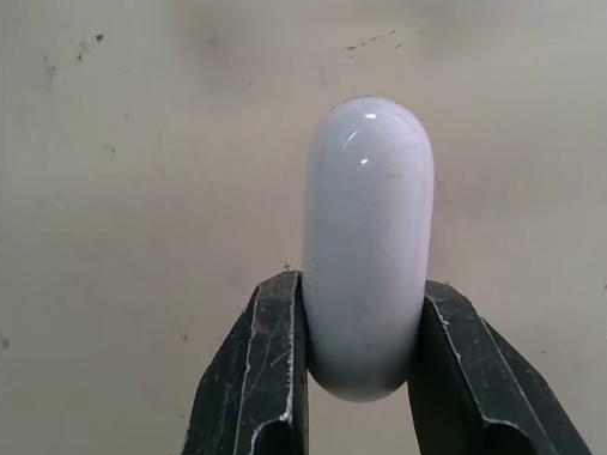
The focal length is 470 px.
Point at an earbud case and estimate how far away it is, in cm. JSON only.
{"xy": [369, 214], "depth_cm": 7.3}
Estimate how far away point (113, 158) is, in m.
0.143
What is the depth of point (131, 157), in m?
0.143
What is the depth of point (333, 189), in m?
0.075
